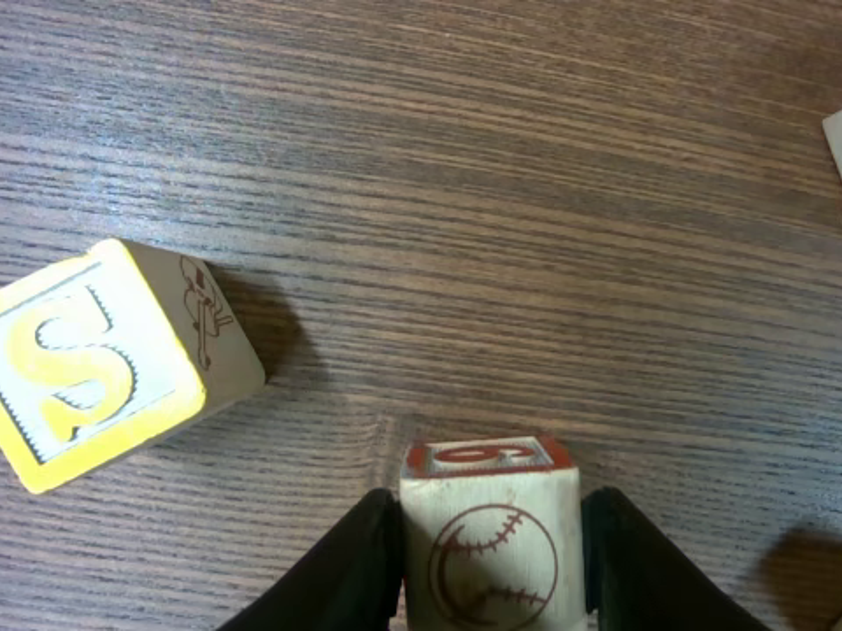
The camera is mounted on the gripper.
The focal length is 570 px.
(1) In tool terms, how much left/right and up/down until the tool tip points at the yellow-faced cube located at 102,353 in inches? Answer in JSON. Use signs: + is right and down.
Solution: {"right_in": -2.3, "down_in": -1.2}
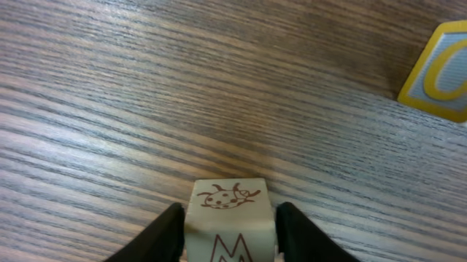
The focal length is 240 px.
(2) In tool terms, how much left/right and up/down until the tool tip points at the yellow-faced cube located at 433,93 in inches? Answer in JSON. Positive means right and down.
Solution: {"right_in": 2.6, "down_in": -2.0}
